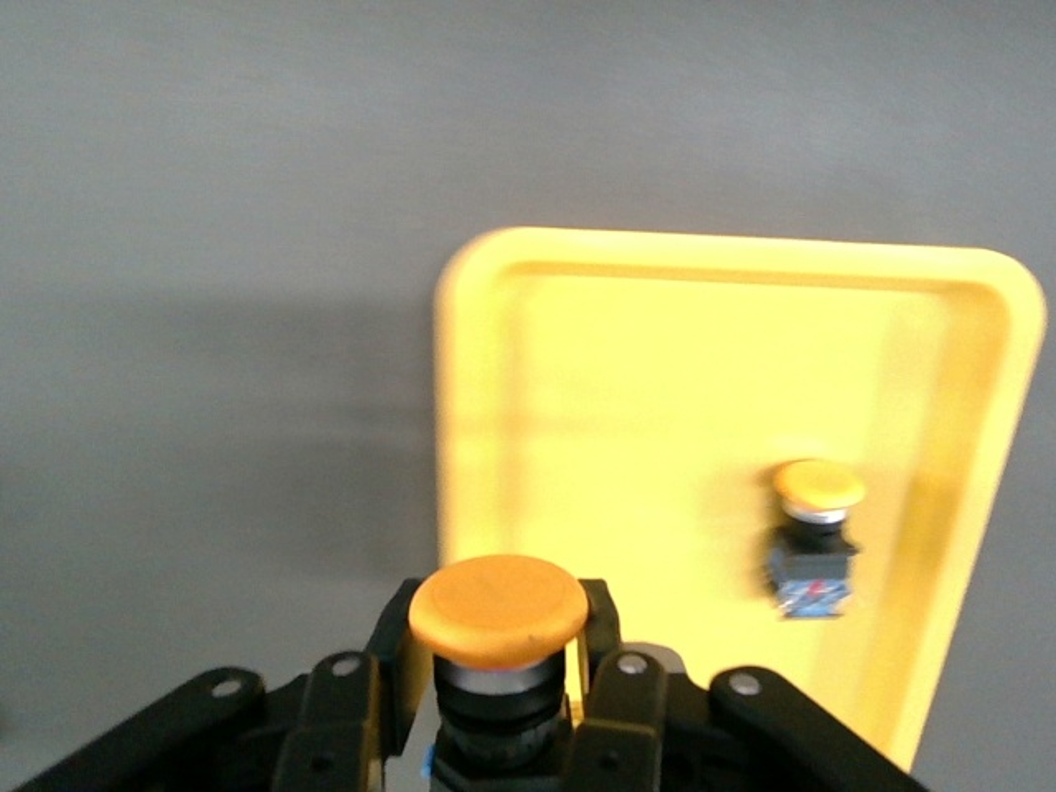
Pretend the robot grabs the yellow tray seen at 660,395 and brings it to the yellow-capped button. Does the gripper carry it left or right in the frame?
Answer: left
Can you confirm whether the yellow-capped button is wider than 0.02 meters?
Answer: yes
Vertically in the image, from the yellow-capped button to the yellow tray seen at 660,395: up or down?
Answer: up
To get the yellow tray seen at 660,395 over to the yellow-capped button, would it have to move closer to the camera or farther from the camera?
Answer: closer
